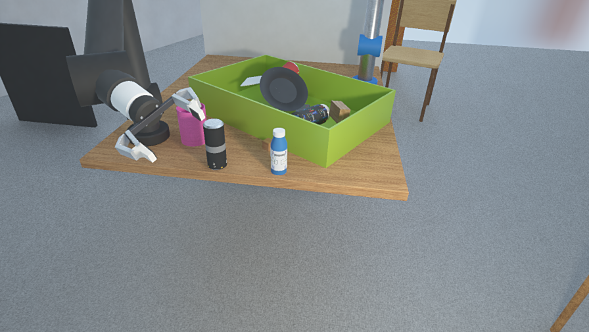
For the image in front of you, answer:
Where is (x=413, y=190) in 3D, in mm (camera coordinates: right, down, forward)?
(695, 140, 2059)

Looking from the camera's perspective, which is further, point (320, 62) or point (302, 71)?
point (320, 62)

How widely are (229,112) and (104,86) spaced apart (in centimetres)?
55.3

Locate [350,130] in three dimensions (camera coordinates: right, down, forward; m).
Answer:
(0.164, -0.105, 1.033)

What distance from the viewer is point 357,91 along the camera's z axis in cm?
128.7

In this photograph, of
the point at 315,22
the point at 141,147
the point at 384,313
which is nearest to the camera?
the point at 141,147

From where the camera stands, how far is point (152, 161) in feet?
1.96

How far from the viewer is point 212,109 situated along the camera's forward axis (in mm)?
1229

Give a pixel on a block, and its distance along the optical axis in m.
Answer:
(338,111), 1.063 m

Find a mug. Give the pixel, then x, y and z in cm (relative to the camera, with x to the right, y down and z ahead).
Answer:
[190,127], at (-30.5, -11.3, 104.0)

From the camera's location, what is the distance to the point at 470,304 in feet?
4.65

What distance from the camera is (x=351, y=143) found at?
107.2cm

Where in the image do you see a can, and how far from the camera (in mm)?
(215, 143), 921 mm

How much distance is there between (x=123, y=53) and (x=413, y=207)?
1642 mm

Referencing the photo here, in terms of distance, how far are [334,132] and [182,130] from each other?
0.45m

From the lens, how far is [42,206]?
6.011 ft

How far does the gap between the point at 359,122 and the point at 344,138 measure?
0.08 metres

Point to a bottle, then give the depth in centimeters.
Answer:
(279, 152), 92.1 centimeters

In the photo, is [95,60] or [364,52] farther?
[364,52]

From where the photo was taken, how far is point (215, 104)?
1.20 meters

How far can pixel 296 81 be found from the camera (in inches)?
50.45
